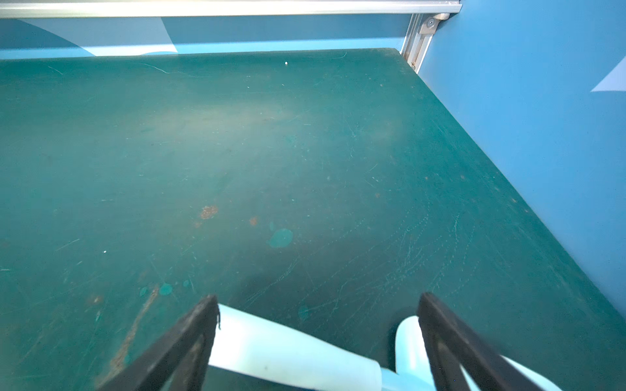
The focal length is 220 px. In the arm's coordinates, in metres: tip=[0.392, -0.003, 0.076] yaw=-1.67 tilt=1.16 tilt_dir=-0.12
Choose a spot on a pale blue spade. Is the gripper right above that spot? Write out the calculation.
Pale blue spade: pixel (291, 351)
Where the gripper would land: (308, 326)
Error right in the image ≈ -0.010 m
Error up in the image ≈ -0.013 m
Image right, in the arm's axes = (cos(yaw), sin(yaw)) = (cos(-1.67), sin(-1.67)) = (-0.099, -0.995)
Image up, in the arm's axes = (-sin(yaw), cos(yaw)) = (0.995, -0.099)
Move = error right × image right + error up × image up = -0.010 × (-0.099, -0.995) + (-0.013) × (0.995, -0.099) = (-0.012, 0.011) m
New position = tip + move = (0.392, -0.003) + (-0.012, 0.011) = (0.380, 0.008) m
Distance to move = √((-0.012)² + 0.011²) = 0.016 m
Lined up (within 0.02 m)? 0.016 < 0.02, so yes
